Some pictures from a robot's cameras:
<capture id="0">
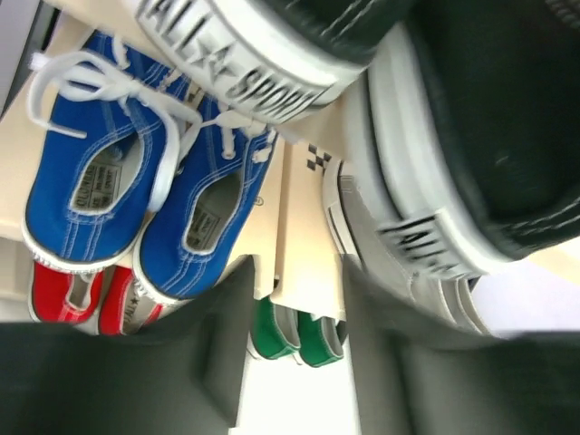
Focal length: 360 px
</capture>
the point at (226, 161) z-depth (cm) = 26.0
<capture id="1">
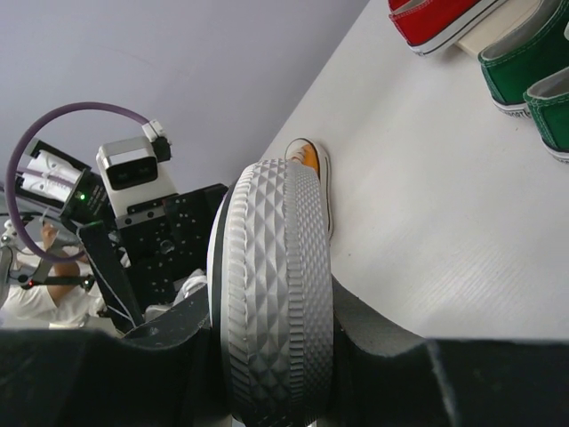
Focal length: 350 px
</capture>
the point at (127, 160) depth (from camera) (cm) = 27.9
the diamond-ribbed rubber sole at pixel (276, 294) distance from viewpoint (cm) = 7.4
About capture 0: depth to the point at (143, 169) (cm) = 22.3
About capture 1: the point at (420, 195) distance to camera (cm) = 42.4
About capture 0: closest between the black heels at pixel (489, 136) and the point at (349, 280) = black heels at pixel (489, 136)
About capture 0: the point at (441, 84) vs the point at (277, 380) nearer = point at (441, 84)
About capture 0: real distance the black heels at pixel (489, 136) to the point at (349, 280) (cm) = 5.7
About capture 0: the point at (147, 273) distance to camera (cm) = 23.2
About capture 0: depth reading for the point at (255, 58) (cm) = 6.6
